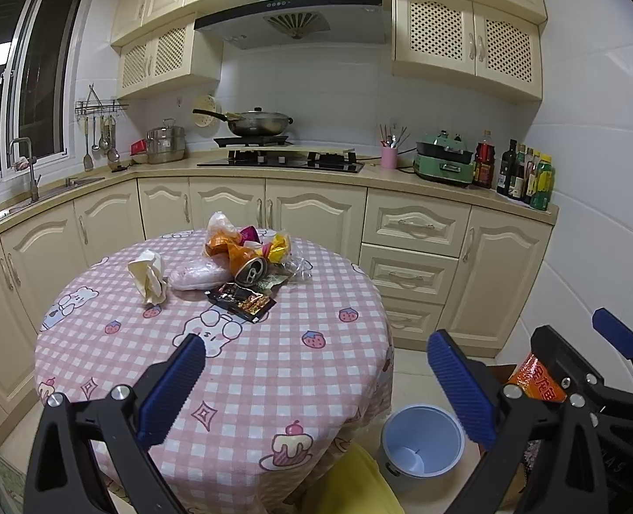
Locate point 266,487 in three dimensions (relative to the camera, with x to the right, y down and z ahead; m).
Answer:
(-0.043, 0.197, 0.166)

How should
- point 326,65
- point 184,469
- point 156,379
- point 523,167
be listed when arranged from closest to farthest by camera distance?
point 156,379, point 184,469, point 523,167, point 326,65

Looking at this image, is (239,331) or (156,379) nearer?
(156,379)

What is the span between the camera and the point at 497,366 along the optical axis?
0.855m

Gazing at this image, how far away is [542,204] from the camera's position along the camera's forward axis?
0.815 metres

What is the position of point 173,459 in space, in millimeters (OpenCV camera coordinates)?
(-118, 167, 152)

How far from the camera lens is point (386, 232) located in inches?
39.46

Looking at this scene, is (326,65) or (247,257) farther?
(326,65)

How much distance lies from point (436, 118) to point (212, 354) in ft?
4.898

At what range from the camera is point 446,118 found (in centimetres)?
120.8

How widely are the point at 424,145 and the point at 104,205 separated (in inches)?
59.69

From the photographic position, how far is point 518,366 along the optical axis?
87.5cm

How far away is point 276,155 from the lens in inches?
45.85

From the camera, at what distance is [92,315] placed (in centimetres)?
29.2

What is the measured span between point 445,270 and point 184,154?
5.845ft

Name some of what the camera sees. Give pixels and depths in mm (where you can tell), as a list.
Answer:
- crushed can (251, 271): 380 mm
- round table (225, 385): 236 mm
- green appliance (444, 161): 938 mm
- dark snack wrapper (242, 301): 355 mm
- crumpled white paper (148, 278): 327 mm
- sink (29, 197)

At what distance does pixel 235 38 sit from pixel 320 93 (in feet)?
2.039

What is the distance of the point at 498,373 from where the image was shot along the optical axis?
2.821ft
